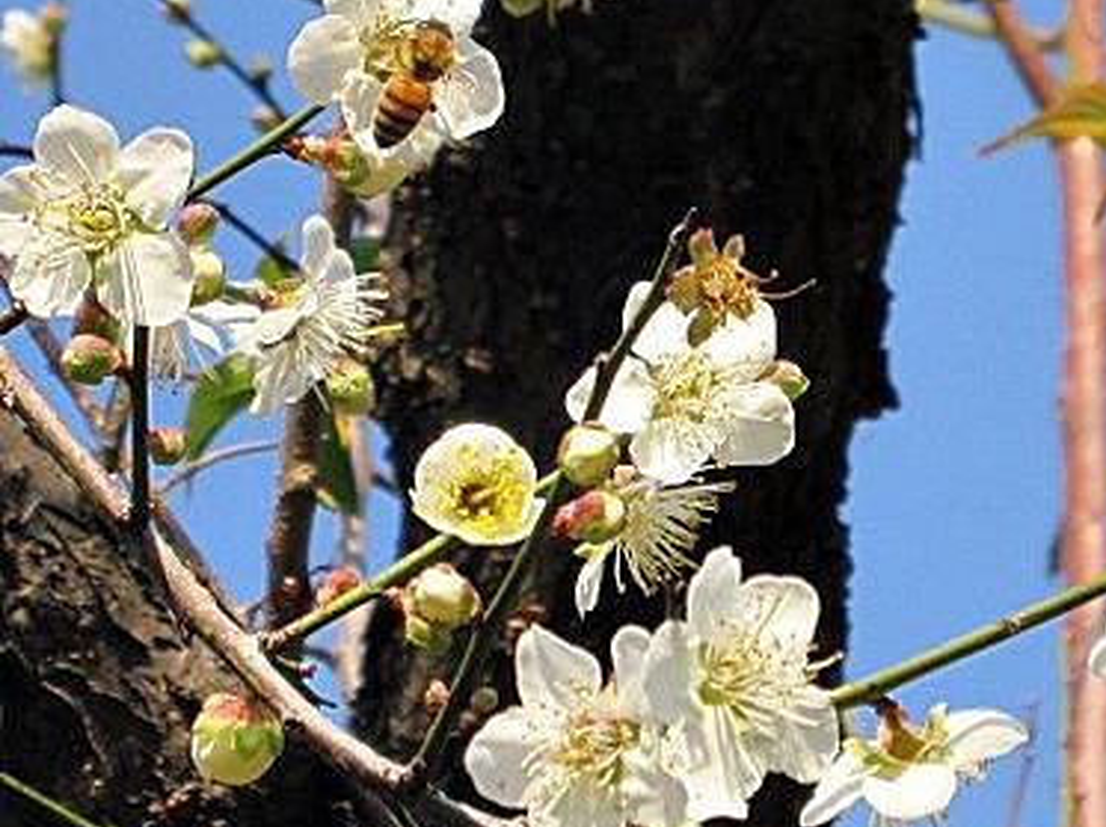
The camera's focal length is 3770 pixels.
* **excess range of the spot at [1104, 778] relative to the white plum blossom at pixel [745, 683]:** 24 cm
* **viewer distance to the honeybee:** 38 cm
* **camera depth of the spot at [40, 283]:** 38 cm
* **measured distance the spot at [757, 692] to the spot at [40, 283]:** 8 cm
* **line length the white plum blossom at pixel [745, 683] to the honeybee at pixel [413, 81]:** 7 cm
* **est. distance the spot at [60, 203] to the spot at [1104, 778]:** 27 cm
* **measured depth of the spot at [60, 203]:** 38 cm
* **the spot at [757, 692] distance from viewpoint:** 36 cm
